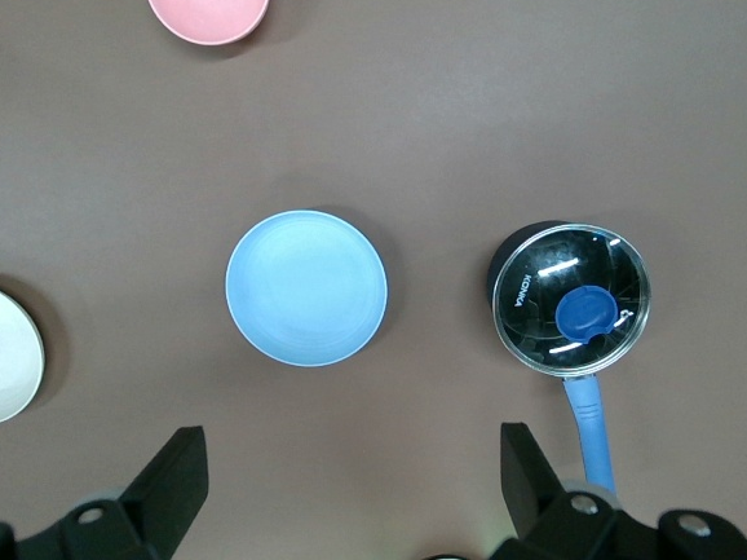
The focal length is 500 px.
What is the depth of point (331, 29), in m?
0.58
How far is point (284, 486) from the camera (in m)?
0.68
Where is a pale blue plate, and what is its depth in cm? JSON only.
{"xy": [304, 274], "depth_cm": 63.4}
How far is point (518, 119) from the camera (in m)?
0.59
